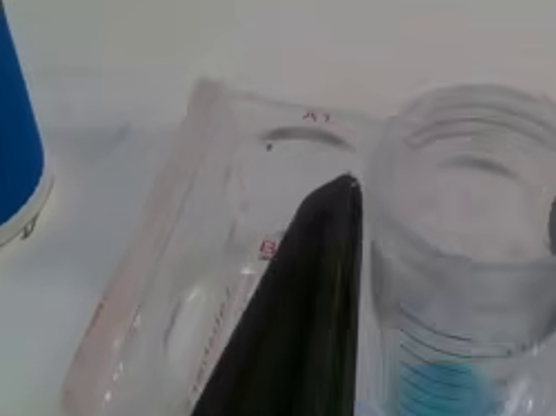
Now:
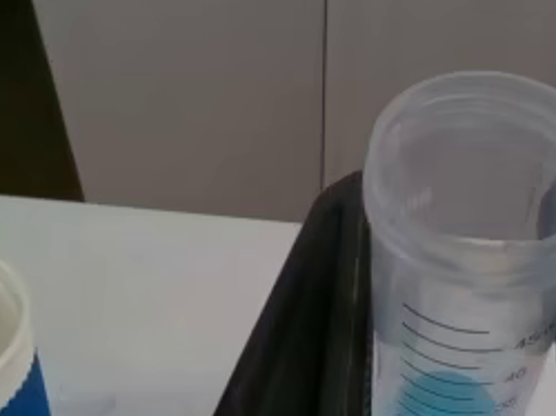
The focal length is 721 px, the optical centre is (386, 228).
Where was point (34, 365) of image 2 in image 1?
out of view
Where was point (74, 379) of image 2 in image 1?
[77, 102]
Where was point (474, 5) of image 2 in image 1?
out of view
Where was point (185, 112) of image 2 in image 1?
out of view
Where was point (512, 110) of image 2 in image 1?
moved
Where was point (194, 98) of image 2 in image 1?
out of view
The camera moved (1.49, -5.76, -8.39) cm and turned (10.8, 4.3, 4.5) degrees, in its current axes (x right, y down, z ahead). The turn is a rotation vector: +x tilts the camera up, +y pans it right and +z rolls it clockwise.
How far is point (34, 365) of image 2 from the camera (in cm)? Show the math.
In image 1: out of view, so can't triangulate
Estimated depth ≈ 26.3 cm
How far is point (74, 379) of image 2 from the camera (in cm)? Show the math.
In image 1: (77, 102)
Lens distortion: small
Without the rotation = (77, 102) rotated by (-10.8, -4.3, -4.5) degrees = (11, 264)
Parallax in y = 264 − 379 = -115 px
Pixels from centre = 264 − 228 = 36 px
Depth = (focal length × move down − pixels from centre × move ahead) ÷ parallax = (721 × (-5.76) − 36 × (-8.39)) ÷ (-115) = (-4152.96 − (-302.04)) ÷ (-115) = -3850.92 ÷ (-115) = 33.5 cm
